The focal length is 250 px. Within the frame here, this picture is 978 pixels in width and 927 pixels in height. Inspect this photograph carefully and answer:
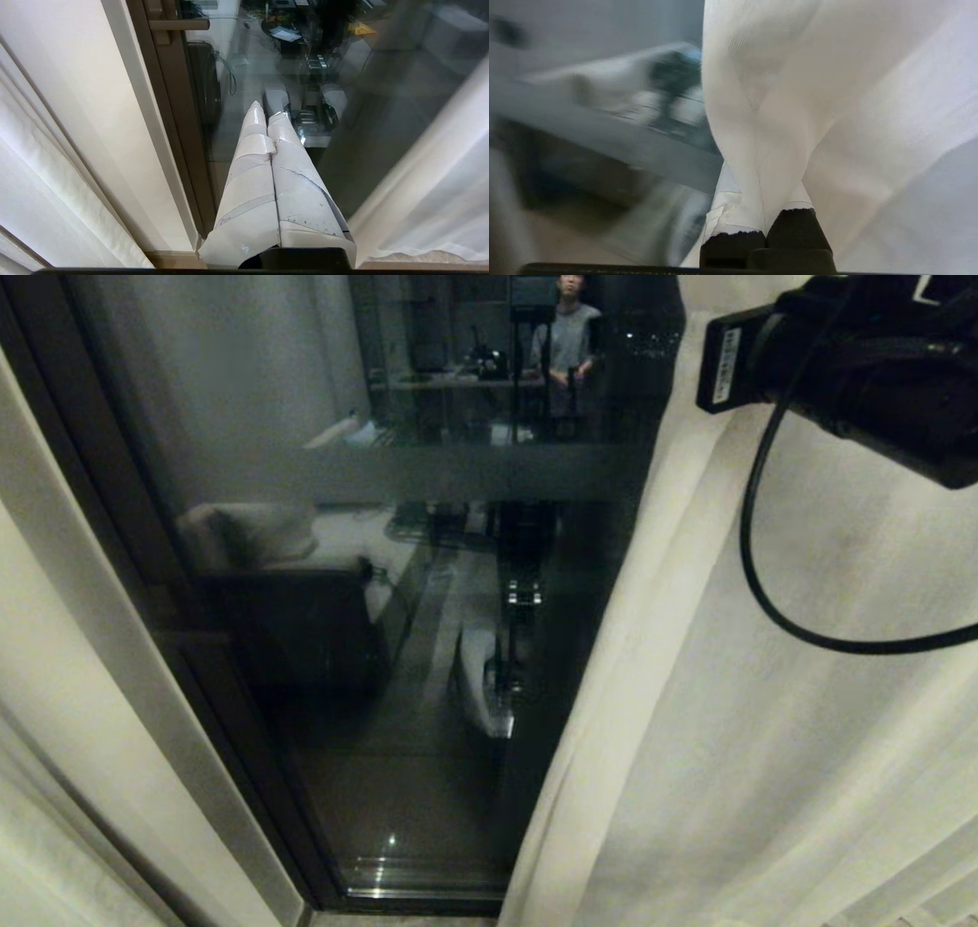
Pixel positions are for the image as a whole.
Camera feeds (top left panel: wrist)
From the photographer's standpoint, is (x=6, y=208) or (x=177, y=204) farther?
(x=177, y=204)

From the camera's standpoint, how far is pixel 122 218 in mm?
884

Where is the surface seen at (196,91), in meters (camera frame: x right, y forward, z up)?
(-0.125, 0.624, 0.137)

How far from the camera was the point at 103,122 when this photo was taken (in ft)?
1.878

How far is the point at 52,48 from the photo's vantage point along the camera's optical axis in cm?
44.4

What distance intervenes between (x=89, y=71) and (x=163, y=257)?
0.940 meters

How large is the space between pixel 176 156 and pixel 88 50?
0.410 meters

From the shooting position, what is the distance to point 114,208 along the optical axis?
2.745ft

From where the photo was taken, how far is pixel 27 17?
40.4cm

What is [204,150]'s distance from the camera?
784 mm

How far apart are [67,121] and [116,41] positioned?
0.841 feet

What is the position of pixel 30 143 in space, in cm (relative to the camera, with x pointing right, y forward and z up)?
(-41.9, 47.2, 0.3)

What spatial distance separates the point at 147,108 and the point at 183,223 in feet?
1.701

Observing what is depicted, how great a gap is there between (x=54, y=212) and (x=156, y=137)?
30.6 centimetres

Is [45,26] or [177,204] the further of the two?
[177,204]

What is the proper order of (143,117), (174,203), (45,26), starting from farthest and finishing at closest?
(174,203)
(143,117)
(45,26)

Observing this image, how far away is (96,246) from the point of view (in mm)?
733

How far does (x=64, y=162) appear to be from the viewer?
1.780ft

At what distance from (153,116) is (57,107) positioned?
206 millimetres

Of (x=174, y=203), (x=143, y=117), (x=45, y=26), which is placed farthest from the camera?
(x=174, y=203)

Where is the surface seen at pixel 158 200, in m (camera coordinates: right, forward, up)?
(-0.288, 0.819, -0.186)

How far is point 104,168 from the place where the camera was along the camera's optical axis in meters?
0.692

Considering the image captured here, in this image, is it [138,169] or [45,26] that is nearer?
[45,26]
